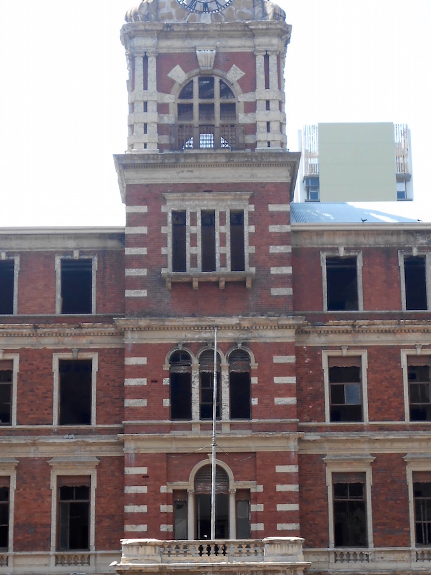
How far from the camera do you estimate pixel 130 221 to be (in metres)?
39.6

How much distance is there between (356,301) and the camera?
1589 inches

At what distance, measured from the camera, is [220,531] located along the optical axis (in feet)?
123

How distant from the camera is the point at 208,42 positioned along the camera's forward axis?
4149 cm

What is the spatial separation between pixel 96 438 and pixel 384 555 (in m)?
10.7

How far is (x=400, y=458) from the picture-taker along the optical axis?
1518 inches

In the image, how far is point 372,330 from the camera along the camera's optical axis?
3962 centimetres

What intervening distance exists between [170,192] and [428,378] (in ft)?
37.2

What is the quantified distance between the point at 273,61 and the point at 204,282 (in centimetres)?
873

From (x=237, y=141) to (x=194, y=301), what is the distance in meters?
6.23

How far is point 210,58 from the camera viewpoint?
1622 inches

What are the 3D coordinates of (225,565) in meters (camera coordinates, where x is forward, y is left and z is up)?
(33.60, -0.32, -8.53)

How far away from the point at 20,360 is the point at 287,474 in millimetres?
10377

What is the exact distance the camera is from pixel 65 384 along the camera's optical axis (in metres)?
39.7

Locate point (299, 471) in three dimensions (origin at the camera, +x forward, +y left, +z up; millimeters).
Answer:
(38119, -2896, -6369)

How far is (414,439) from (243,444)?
6.09 m

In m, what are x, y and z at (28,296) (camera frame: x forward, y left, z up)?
(40.26, 6.76, -0.34)

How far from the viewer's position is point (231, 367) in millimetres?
38559
